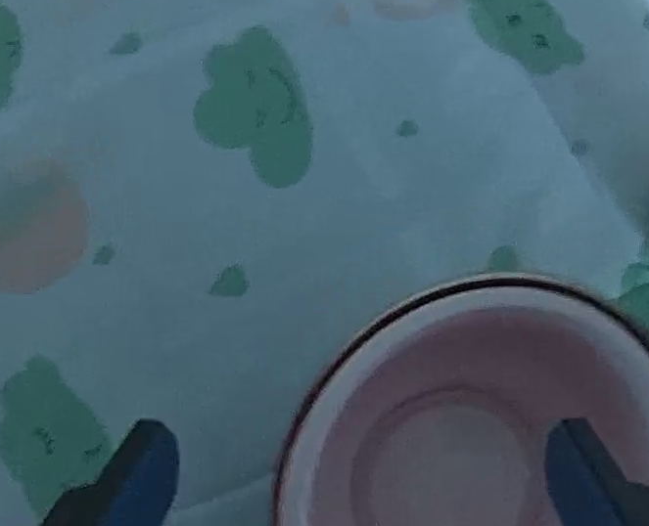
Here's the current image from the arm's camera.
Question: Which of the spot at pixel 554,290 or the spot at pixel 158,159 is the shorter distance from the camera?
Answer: The spot at pixel 554,290

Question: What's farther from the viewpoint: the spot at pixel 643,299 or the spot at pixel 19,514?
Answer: The spot at pixel 643,299

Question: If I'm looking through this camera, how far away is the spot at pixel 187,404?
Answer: 8.0 inches

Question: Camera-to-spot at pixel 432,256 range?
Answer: 8.7 inches

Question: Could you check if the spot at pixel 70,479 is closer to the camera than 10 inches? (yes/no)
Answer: Yes

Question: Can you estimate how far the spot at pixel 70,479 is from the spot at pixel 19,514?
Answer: 1.1 inches

